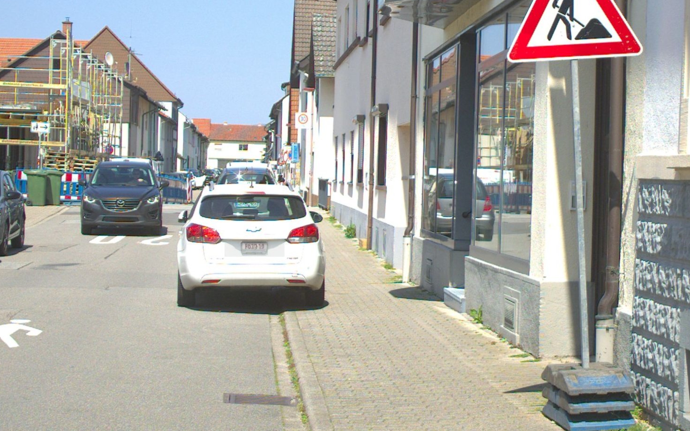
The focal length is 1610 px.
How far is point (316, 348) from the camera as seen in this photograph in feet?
49.3

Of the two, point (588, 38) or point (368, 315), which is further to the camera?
point (368, 315)

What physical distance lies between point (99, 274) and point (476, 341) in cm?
1015

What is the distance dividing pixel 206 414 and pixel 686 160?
144 inches

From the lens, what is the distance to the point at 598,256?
1331 cm

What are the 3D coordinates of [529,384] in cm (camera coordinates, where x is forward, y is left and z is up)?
(1196, -137, -126)

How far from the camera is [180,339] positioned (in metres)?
15.9

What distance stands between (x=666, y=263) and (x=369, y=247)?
2383cm

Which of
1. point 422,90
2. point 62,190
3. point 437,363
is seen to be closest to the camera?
point 437,363

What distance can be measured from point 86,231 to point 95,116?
100 ft

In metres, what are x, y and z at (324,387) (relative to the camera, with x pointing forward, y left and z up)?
(12.22, 0.16, -1.30)

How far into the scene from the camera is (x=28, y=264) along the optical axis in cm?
2604

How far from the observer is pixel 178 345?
1523 cm

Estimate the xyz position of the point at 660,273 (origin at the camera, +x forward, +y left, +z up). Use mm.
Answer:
(9759, -1923, -353)

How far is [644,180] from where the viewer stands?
10227mm

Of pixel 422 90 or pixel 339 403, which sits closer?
pixel 339 403

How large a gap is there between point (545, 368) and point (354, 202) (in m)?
31.3

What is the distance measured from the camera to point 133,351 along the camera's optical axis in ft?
48.0

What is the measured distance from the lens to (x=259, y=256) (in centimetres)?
1870

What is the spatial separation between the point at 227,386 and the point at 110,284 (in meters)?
10.3

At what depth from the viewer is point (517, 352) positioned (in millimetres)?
14097

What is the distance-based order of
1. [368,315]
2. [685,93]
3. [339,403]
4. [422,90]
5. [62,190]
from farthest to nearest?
[62,190]
[422,90]
[368,315]
[339,403]
[685,93]

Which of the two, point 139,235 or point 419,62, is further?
point 139,235
